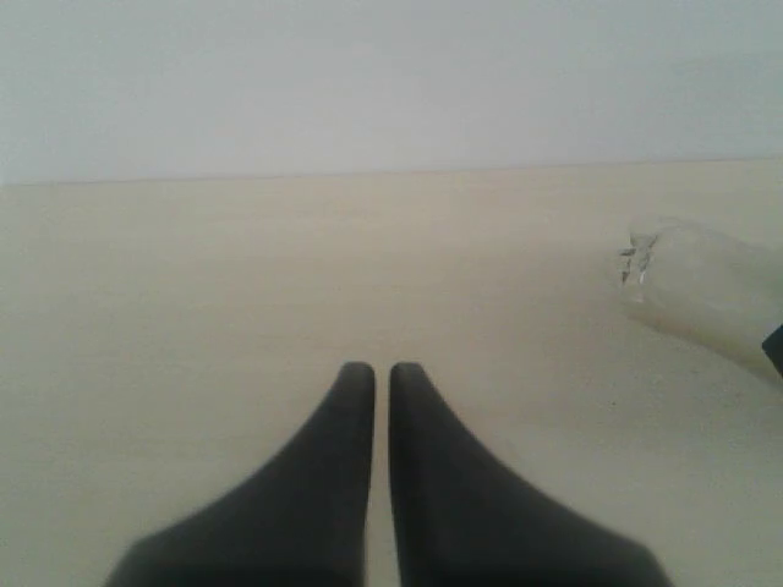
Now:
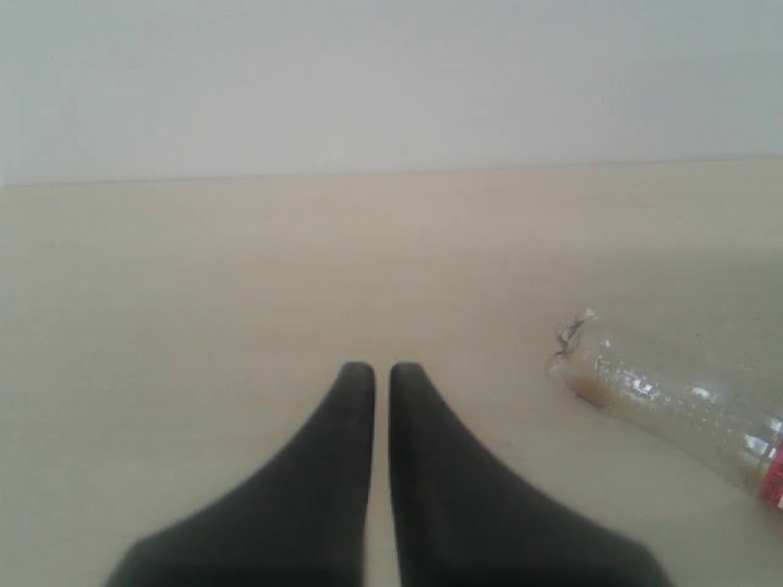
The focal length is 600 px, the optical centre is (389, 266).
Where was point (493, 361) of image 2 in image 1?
[493, 359]
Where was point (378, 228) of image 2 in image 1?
[378, 225]
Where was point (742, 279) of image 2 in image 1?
[742, 277]
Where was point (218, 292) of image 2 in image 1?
[217, 290]
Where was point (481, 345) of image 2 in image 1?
[481, 343]
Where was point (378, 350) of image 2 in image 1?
[379, 347]
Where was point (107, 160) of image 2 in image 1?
[105, 158]
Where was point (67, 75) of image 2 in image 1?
[66, 72]
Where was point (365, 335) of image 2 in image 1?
[364, 333]
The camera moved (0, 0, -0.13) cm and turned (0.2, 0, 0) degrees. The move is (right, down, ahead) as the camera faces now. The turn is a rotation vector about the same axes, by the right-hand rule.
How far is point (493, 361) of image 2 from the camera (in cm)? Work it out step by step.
Same point in image 1: (493, 359)
Lens distortion: small
Corrected for the turn = (493, 359) rotated by (-0.2, 0, 0) degrees = (493, 361)
Parallax in x = 493 - 493 = 0 px, too small to triangulate
Estimated depth ≈ 40.8 cm
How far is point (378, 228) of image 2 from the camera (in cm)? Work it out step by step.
Same point in image 1: (378, 225)
Lens distortion: small
Corrected for the turn = (378, 225) rotated by (-0.2, 0, 0) degrees = (378, 227)
Parallax in y = 227 - 228 = -1 px, too small to triangulate
Estimated depth ≈ 56.9 cm
